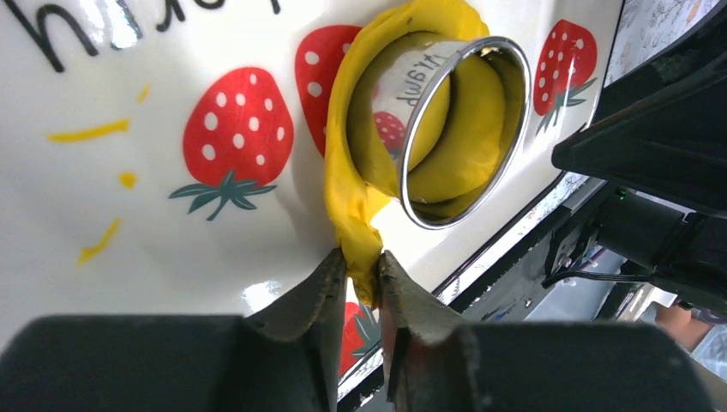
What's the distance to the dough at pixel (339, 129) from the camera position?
11.4 cm
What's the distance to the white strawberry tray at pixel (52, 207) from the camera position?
8.0 cm
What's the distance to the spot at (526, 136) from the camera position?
21.2 cm
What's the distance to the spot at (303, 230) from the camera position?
13.2 cm
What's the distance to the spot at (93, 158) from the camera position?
8.1 cm
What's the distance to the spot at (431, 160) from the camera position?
15.0 cm
